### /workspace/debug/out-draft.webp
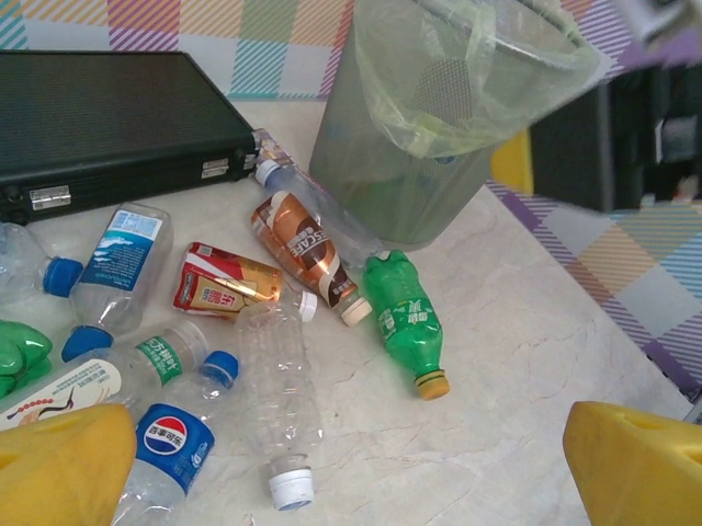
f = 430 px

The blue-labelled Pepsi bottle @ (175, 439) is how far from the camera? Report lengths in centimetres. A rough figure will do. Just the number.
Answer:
29
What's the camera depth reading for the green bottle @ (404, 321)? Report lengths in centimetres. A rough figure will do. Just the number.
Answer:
43
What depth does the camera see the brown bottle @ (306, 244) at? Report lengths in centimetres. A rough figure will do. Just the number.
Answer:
45
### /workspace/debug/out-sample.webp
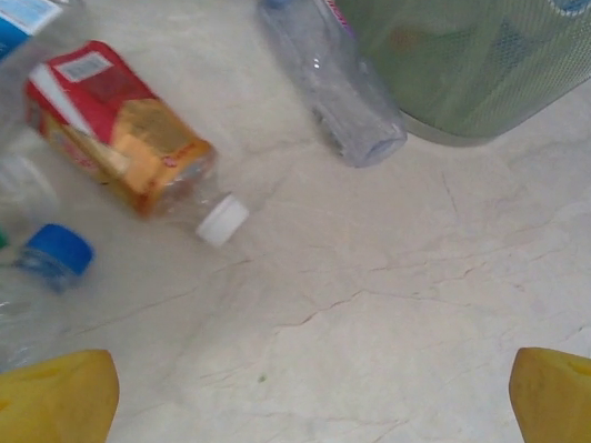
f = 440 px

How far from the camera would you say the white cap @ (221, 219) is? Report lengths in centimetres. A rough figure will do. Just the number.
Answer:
24
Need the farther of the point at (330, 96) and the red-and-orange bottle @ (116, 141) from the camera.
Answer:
point at (330, 96)
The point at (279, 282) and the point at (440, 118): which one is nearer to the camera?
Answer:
point at (279, 282)
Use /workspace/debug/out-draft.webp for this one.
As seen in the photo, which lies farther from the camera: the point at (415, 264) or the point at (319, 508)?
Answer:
point at (415, 264)
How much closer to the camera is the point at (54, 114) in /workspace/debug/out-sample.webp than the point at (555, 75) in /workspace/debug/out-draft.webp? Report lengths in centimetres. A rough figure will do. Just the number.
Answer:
15
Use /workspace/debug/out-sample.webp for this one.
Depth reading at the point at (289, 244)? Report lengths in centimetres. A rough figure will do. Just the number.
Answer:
29
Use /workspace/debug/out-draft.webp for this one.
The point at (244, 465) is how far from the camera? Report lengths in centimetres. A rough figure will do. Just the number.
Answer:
34
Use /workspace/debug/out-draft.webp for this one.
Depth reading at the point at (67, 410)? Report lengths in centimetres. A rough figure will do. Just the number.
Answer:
27
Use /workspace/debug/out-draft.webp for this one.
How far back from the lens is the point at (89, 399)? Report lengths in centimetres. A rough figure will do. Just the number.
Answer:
28
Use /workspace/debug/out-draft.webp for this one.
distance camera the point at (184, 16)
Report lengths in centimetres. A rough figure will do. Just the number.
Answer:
57
